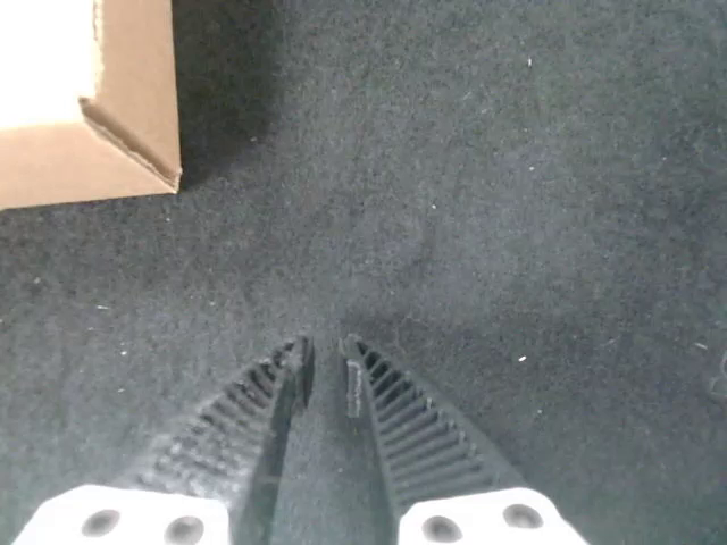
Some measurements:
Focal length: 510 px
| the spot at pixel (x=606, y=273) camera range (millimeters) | 144 |
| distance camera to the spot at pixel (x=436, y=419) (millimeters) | 99 |
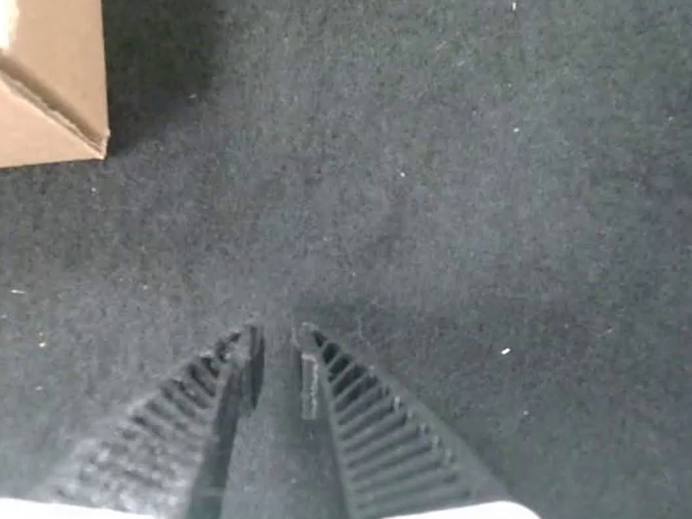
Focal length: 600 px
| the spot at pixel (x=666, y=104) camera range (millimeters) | 148 |
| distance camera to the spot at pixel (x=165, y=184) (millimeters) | 144 |
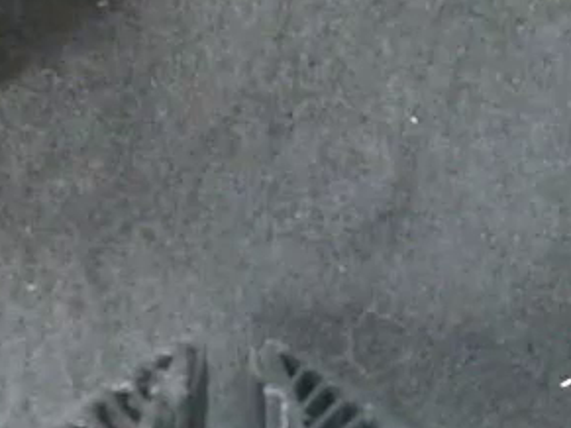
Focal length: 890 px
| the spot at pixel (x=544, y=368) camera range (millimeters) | 142 |
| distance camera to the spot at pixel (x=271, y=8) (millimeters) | 148 |
